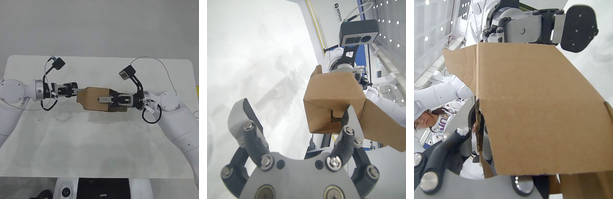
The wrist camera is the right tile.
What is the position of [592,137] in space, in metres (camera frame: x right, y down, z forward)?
(0.041, 0.020, 0.074)

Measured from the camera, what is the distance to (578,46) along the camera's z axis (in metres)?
0.19

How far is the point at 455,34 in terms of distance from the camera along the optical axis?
578.4 centimetres

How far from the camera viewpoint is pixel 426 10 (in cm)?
387.7

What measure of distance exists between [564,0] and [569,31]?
123.5 centimetres

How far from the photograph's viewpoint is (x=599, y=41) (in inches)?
11.07

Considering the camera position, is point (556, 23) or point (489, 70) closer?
point (489, 70)

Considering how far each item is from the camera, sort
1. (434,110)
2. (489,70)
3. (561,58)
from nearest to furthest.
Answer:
(489,70)
(561,58)
(434,110)

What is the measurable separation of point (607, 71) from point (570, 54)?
0.407 feet

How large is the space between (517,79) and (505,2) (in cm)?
21.2

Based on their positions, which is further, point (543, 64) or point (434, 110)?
point (434, 110)

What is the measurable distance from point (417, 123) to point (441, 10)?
6.09 metres

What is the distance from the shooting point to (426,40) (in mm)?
4566

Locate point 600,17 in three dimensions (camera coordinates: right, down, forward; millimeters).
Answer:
(191, -180, 291)

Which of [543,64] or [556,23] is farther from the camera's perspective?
[556,23]

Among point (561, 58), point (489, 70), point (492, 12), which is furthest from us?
point (492, 12)

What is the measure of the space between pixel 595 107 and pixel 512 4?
0.780 ft

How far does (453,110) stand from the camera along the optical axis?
3.106ft

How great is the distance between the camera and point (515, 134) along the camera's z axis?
2.58 inches

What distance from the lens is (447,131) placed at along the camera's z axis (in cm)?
8.0

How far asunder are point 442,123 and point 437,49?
20.051 ft

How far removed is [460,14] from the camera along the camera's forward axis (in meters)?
5.24

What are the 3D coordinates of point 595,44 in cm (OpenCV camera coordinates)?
(17.4, -11.8, 29.0)
